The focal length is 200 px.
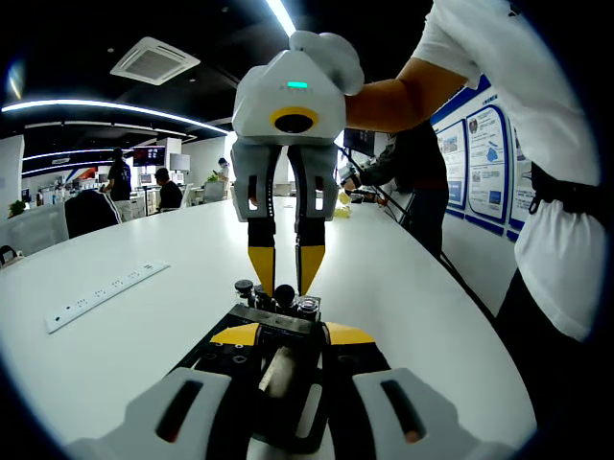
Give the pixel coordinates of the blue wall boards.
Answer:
(485, 144)

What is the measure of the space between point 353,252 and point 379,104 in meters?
0.335

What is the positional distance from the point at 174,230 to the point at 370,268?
0.611 meters

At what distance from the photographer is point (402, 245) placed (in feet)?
1.752

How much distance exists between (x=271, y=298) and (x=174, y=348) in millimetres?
122

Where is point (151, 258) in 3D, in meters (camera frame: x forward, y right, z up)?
(0.364, -0.330, -0.057)

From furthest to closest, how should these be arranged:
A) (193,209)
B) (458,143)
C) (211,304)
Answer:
(458,143) → (193,209) → (211,304)

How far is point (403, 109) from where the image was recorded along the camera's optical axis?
0.237m

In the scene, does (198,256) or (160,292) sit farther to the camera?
(198,256)

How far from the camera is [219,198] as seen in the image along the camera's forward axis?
3.519 m

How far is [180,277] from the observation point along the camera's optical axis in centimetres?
30.4

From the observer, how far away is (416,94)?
227mm

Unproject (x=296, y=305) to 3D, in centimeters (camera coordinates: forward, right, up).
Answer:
(18.3, -0.1, -6.8)

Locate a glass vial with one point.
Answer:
[308, 306]

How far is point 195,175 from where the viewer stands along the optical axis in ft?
18.884

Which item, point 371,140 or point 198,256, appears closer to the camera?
point 198,256

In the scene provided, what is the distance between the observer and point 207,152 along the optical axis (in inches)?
220.53

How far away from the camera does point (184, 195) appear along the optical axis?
2.389 meters

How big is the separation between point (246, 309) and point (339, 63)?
0.695 feet
